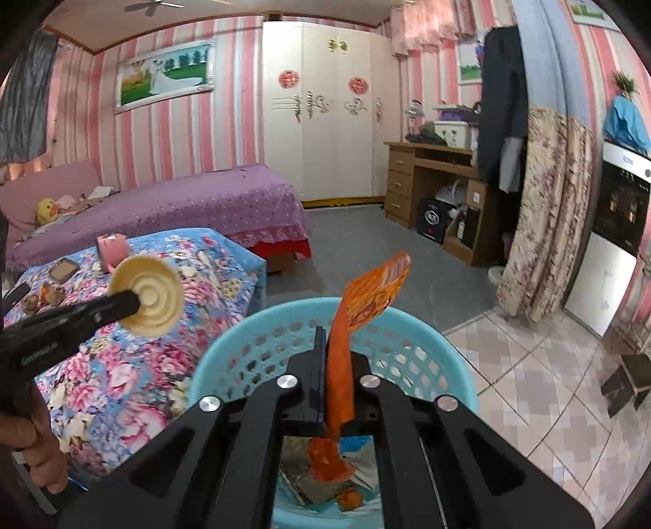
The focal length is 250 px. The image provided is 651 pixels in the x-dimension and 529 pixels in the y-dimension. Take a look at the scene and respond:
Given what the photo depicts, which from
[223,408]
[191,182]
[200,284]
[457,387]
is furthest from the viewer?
[191,182]

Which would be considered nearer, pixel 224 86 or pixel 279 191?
pixel 279 191

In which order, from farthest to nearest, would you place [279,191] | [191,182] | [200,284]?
[191,182], [279,191], [200,284]

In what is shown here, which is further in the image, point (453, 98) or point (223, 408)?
point (453, 98)

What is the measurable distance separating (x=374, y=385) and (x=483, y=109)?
1498 mm

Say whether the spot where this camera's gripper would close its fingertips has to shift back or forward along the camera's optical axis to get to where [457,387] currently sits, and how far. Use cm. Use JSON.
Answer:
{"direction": "forward", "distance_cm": 5.7}

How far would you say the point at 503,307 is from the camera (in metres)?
0.94

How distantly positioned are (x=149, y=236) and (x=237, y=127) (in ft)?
8.55

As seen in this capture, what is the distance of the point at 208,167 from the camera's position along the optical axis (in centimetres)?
258.2

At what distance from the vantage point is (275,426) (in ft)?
0.20

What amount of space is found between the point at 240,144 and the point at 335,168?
1.19 m

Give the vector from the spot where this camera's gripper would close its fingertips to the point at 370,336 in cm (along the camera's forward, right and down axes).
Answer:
(16.5, 5.3, 4.8)

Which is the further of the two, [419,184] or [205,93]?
[205,93]

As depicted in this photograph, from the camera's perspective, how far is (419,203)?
194.6 centimetres

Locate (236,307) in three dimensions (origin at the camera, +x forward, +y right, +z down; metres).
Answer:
(0.467, -0.176, 0.080)

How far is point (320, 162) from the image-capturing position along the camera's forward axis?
2.44m

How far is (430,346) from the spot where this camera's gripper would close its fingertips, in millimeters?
158

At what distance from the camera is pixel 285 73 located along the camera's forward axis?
6.232 ft

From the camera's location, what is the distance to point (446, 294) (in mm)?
1182

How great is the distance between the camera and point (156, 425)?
5.72 inches

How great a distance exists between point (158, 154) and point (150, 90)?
86.6cm

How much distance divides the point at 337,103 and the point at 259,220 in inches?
74.13

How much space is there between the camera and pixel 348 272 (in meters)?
1.41

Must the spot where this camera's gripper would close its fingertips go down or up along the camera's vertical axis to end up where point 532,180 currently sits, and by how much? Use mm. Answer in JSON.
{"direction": "up", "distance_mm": 377}

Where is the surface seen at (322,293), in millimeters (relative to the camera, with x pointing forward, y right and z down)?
(1222, -20, 127)

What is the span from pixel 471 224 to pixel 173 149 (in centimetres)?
309.2

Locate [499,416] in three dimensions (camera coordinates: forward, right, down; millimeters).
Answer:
(544, 546, 470)
